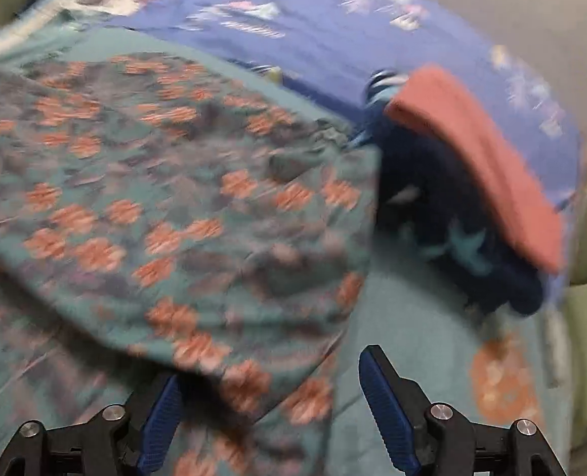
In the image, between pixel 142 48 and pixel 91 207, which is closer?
pixel 91 207

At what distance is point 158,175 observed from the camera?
0.473 ft

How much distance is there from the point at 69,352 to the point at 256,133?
0.17 metres

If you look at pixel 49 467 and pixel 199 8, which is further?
pixel 199 8

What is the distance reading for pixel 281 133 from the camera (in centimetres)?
21.0

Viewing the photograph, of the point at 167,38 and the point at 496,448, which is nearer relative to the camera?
the point at 496,448

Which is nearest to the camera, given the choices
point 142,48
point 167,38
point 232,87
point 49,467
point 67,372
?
point 49,467

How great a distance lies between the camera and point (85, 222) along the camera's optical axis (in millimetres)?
106

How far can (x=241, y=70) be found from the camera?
0.36m

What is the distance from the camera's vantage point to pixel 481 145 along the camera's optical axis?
16.1 centimetres

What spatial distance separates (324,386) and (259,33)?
737mm

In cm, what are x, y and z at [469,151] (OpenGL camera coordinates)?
(10.5, 5.4, -16.0)

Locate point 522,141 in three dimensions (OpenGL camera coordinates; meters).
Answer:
(0.669, 0.301, -0.697)

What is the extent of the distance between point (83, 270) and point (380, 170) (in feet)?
0.58

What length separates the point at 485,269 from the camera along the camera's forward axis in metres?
0.17

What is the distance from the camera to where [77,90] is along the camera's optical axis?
0.565 ft

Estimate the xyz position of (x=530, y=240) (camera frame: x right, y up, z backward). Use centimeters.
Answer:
(15.6, 0.3, -16.2)

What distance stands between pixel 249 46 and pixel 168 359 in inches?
25.46

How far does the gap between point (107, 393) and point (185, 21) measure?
2.653 ft

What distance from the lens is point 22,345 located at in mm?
65

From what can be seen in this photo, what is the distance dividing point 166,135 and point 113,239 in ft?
0.28

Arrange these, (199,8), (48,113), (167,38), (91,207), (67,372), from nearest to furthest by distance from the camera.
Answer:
(67,372) < (91,207) < (48,113) < (167,38) < (199,8)

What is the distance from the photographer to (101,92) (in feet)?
0.58
